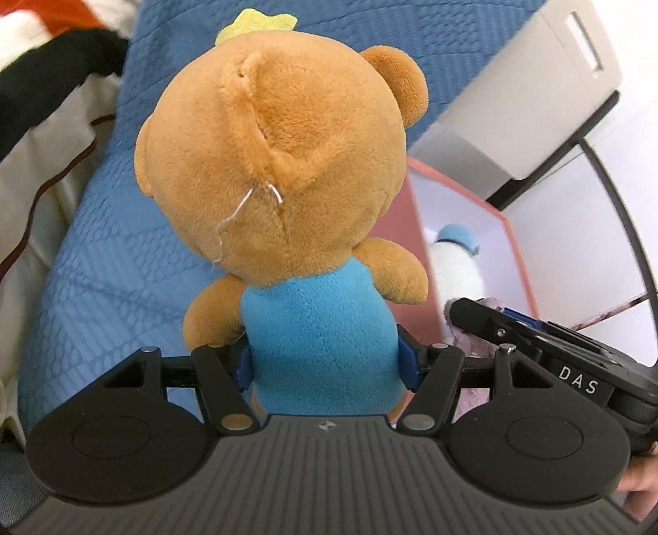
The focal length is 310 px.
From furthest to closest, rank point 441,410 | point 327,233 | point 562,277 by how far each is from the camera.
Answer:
point 562,277 > point 327,233 > point 441,410

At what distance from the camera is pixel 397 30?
200 mm

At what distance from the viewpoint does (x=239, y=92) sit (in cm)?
6.9

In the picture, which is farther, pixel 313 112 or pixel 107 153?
pixel 107 153

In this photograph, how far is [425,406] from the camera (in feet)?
0.220

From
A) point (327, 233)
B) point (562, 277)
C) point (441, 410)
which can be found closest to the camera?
point (441, 410)

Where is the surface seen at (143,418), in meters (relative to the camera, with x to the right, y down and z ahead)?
(-0.042, 0.034, 0.053)

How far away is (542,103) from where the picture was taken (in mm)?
369

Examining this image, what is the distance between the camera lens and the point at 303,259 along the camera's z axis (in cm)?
9.5

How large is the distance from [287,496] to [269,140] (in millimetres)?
80

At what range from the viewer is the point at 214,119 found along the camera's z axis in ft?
0.235

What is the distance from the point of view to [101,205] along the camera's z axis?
10.18 inches

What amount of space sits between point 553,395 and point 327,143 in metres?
0.091

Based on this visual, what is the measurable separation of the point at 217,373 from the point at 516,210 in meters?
0.774

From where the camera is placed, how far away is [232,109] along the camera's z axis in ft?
0.230

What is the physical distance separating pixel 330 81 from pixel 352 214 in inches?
1.59

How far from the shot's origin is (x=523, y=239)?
62.0 centimetres

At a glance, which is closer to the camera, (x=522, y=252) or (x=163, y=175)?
(x=163, y=175)

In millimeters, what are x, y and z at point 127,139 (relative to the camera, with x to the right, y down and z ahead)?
(-235, -145, 277)

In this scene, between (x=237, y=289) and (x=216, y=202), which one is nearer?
(x=216, y=202)

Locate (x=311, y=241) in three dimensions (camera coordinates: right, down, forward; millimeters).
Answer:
(-6, -7, 93)

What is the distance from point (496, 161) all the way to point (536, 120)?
0.378ft

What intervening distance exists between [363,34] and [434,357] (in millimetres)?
251
